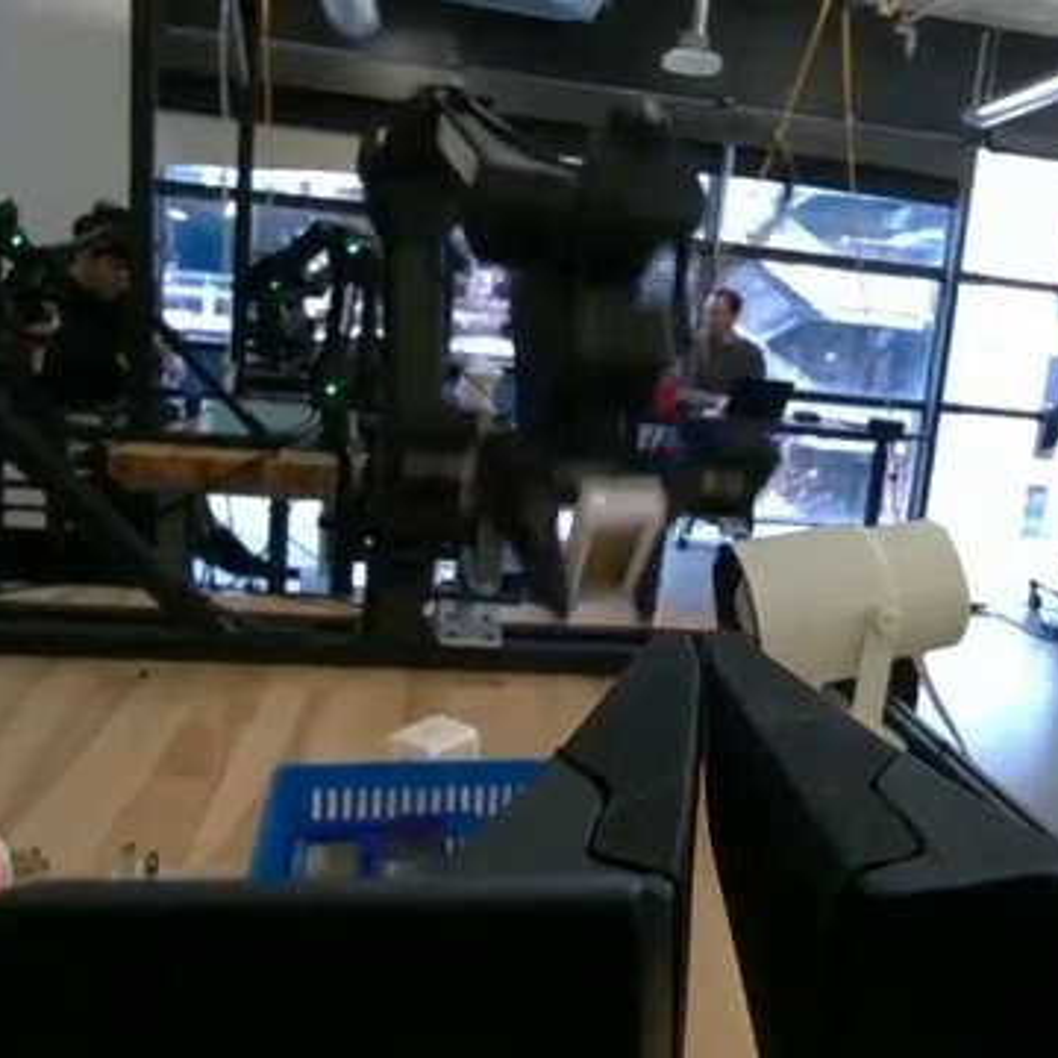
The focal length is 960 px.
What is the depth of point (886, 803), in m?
0.067
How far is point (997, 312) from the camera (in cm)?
448.5
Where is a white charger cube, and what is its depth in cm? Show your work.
Location: (430, 736)
Opposite edges: (392, 737), (477, 737)
Size in pixels = 477 - 392 = 85 px
Real size: about 5.0 cm
Distance from the camera = focal length * real size / size in pixels = 960 * 5.0 / 85 = 56.5 cm
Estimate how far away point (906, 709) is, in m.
0.697
